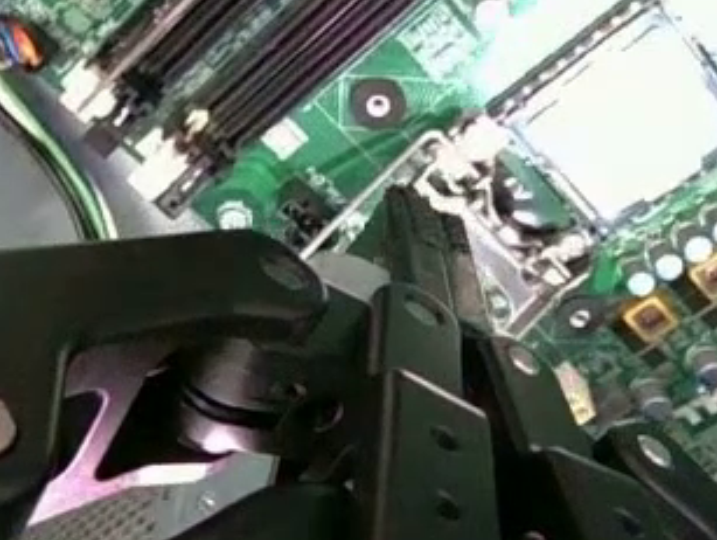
How far into the scene is point 666,267, counting from the camera? I need it in millimeters. Tell me briefly.
212 mm, roughly.
Which of point 3,501 and point 199,330 is at the greater distance from the camera? Tell me briefly.
Point 199,330 sits farther back.
What is the depth value of point 426,174? I need it in millimeters. Tell me briefly.
I'd estimate 201 mm.
how much deeper in the frame is point 524,29 than point 412,492
I need it in millimeters. Tell me briefly.
By about 109 mm.
